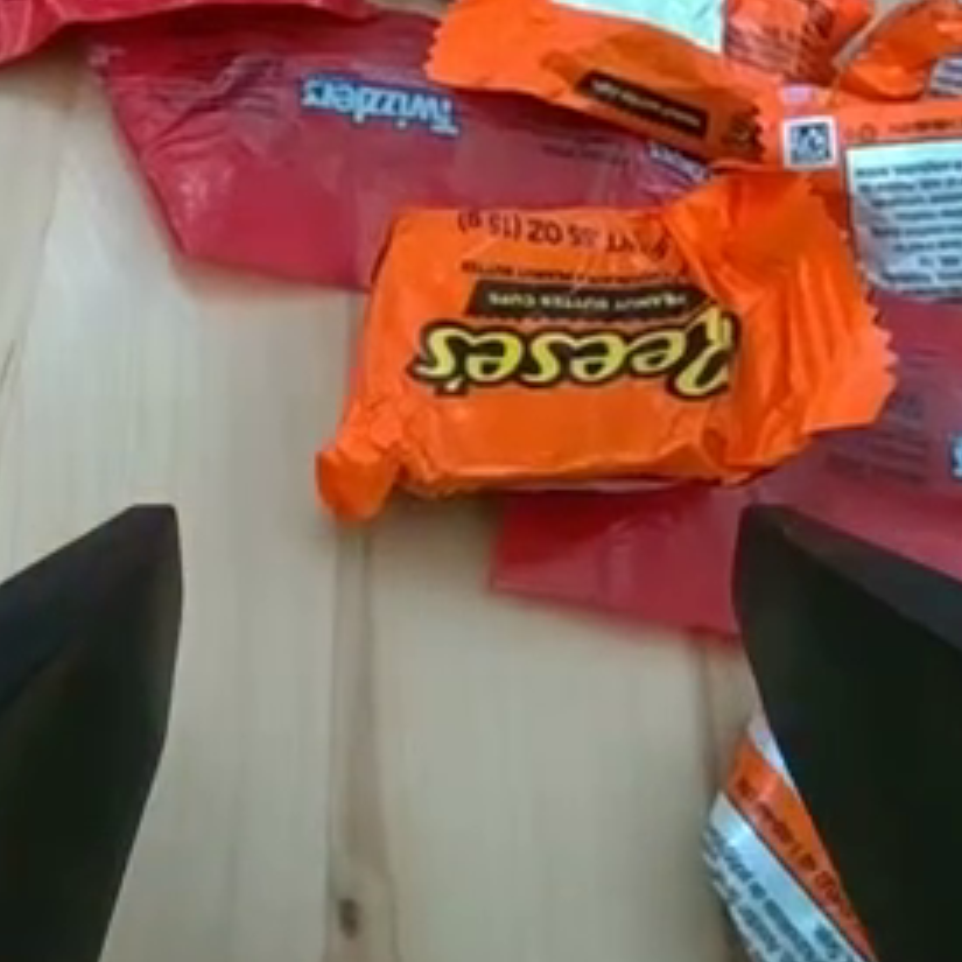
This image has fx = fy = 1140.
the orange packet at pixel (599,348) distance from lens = 6.1 inches
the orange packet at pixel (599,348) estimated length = 2.5 inches
